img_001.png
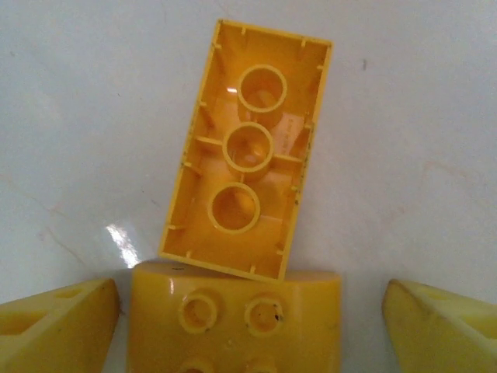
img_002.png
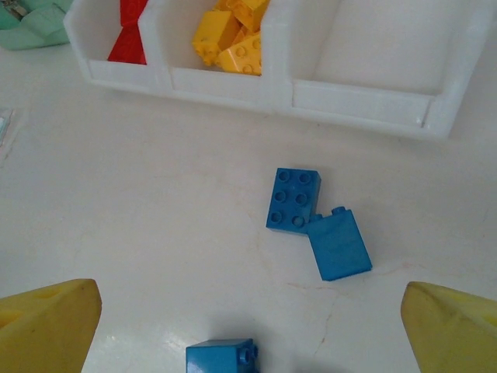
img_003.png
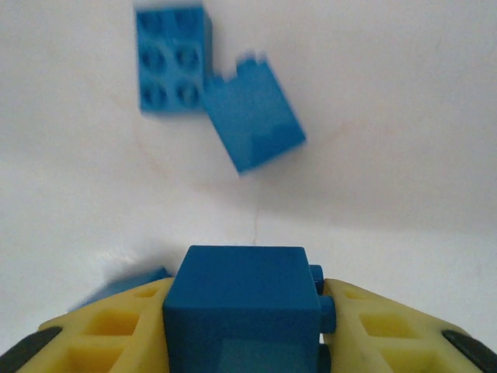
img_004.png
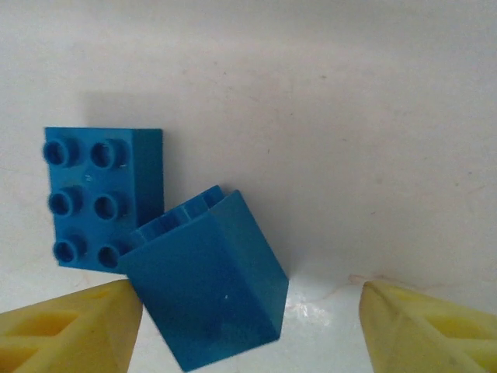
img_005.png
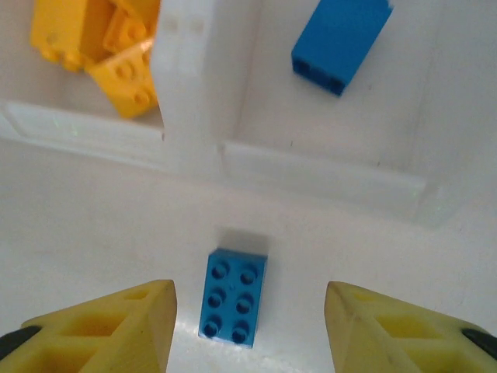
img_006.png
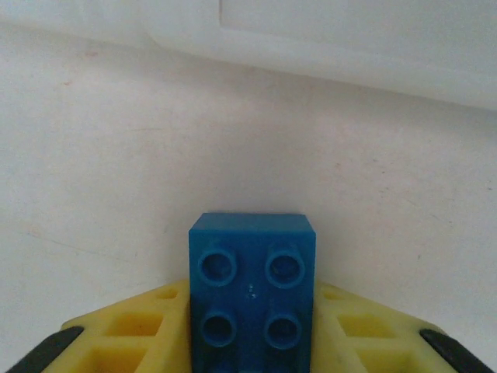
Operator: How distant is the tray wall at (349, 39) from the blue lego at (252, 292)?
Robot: around 61 mm
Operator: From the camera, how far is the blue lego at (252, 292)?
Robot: around 78 mm
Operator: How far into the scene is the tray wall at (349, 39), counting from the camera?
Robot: around 55 mm
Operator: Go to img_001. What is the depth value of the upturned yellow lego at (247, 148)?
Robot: around 90 mm
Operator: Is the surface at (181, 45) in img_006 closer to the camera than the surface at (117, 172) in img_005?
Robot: yep
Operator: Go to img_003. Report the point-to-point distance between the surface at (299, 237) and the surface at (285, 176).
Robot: around 33 mm
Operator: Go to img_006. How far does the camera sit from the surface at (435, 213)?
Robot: around 93 mm
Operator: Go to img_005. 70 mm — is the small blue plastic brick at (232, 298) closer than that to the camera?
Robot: nope
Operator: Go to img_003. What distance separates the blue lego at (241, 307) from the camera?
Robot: around 74 mm
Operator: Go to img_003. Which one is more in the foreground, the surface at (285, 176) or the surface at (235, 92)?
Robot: the surface at (235, 92)
